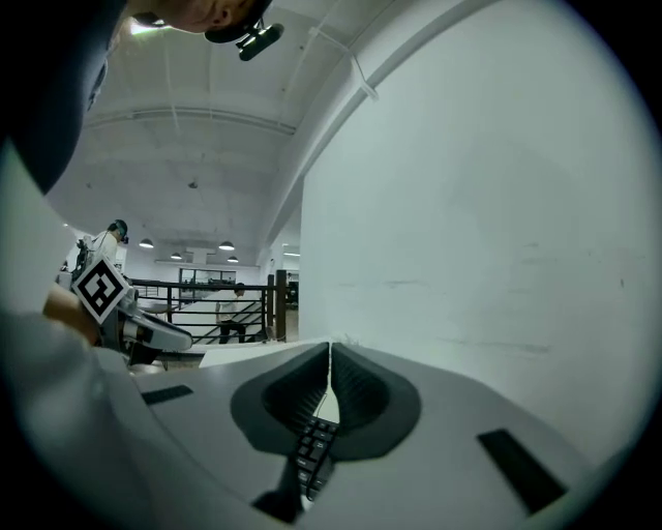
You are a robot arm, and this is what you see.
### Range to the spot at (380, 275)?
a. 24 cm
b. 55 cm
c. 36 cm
b

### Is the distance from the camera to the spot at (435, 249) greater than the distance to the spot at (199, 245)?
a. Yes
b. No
b

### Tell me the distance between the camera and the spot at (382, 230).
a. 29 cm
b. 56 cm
b

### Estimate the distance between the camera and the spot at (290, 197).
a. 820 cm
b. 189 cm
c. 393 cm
b

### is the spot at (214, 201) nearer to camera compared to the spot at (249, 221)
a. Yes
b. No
a

